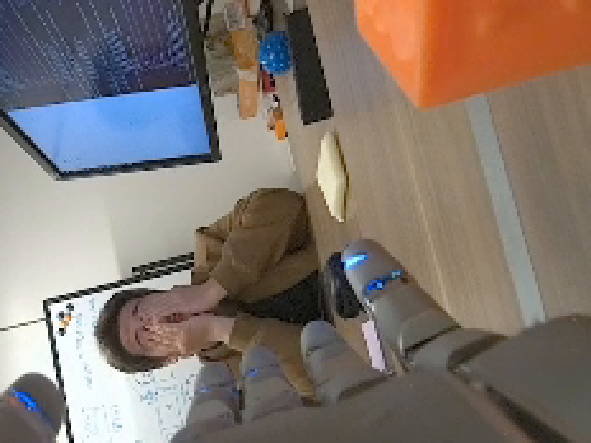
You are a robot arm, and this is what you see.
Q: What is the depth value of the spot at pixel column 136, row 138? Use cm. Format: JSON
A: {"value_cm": 105.0}
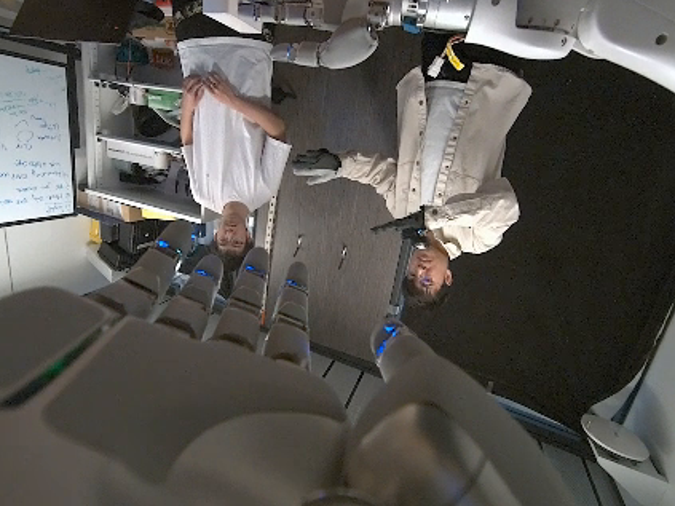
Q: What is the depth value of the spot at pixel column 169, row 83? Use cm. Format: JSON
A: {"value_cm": 181.7}
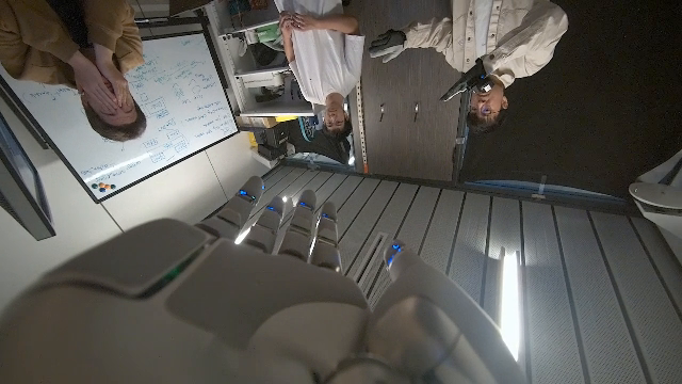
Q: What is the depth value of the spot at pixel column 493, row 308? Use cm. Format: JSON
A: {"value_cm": 130.5}
